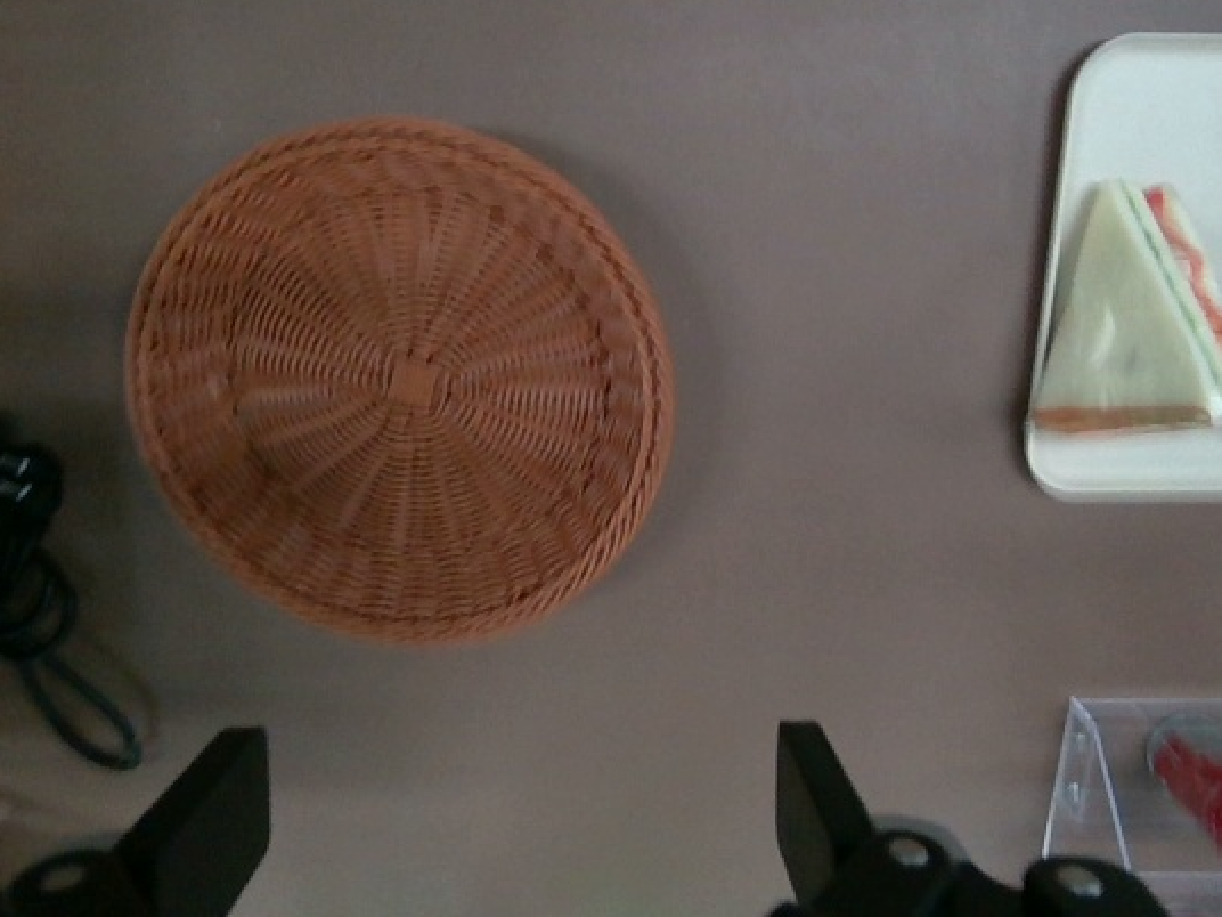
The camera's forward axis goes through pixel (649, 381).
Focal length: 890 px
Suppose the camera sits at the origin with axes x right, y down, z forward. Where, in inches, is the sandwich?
(10.3, -0.5, 18.1)
